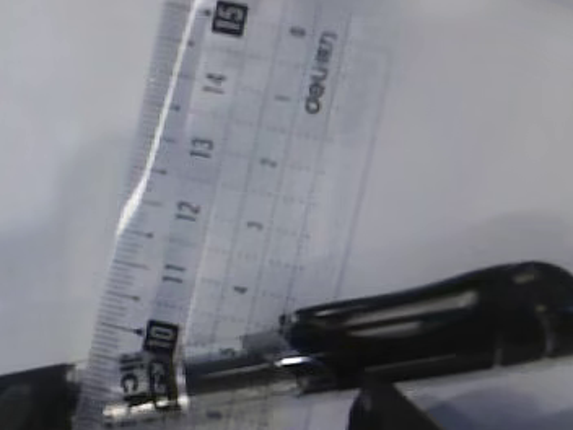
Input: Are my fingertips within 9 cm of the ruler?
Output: yes
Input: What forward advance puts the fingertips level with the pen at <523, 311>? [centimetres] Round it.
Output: The pen at <523, 311>: 1 cm.
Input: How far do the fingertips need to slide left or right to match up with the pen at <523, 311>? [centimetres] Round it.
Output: 5 cm to the right.
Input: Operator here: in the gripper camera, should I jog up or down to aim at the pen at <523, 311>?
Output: Up, in its own frame.
